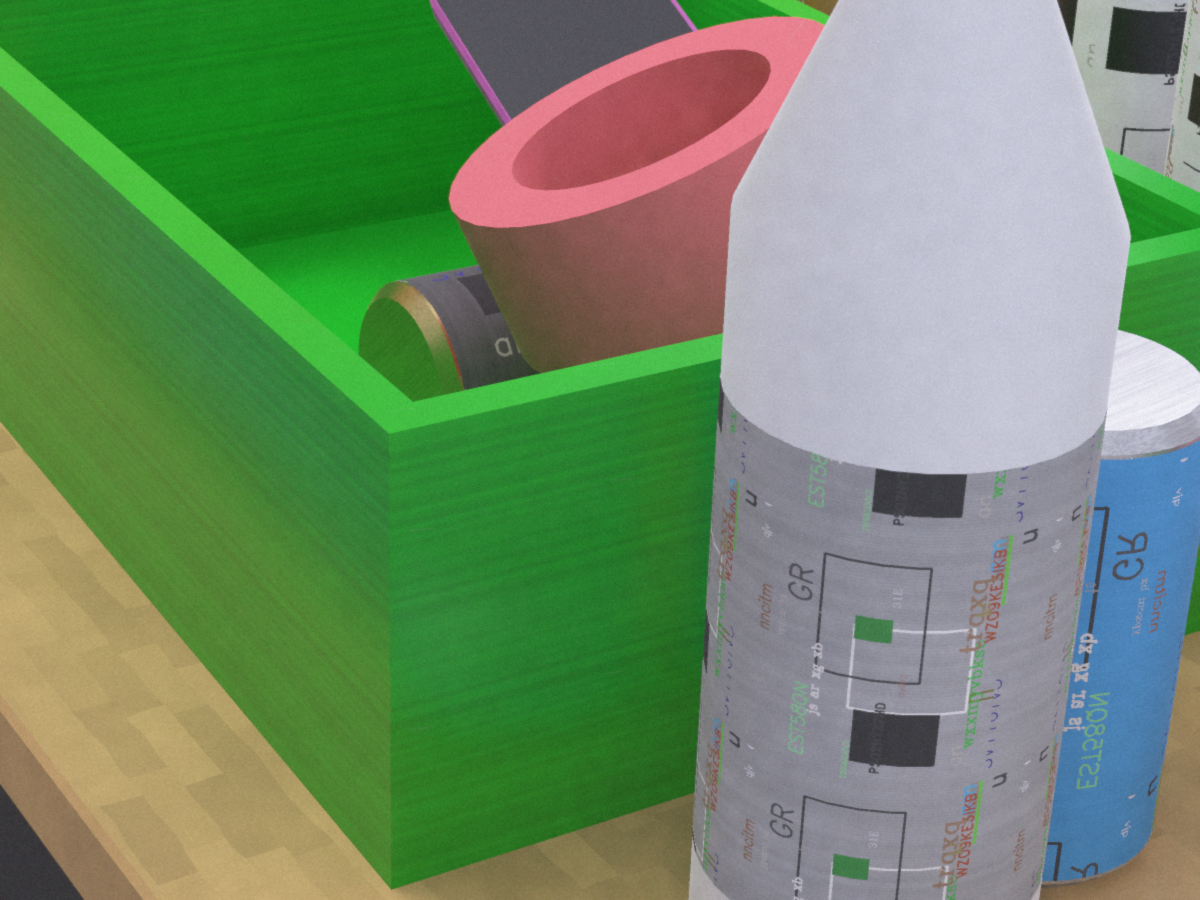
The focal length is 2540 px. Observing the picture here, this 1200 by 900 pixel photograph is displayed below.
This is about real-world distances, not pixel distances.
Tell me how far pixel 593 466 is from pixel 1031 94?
0.160 meters

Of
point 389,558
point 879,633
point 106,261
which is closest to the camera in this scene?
point 879,633

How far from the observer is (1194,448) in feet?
1.832

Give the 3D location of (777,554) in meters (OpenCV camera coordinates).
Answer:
(0.034, 0.020, 0.489)

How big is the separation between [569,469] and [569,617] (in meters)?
0.039

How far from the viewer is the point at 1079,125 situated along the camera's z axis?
0.462 metres

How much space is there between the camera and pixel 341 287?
0.903 metres

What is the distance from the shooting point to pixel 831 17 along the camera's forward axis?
1.539 feet

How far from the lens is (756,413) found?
0.482m

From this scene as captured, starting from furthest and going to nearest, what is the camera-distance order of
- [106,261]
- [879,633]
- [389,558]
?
[106,261]
[389,558]
[879,633]

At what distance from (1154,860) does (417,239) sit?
425 mm

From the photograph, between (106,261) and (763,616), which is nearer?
(763,616)

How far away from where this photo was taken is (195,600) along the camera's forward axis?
26.62 inches

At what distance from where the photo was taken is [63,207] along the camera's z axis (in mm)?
704

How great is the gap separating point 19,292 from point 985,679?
1.232 ft

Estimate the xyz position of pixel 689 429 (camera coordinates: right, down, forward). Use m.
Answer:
(0.021, -0.005, 0.585)

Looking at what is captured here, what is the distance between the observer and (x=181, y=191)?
0.909 m

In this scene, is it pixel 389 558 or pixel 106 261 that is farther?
pixel 106 261

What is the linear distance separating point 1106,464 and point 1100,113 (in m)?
0.360

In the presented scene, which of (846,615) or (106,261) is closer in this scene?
(846,615)

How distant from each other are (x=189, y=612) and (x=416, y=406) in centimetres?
15.6

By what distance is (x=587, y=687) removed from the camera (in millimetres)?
602

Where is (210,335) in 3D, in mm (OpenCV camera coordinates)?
(-96, -28, 624)
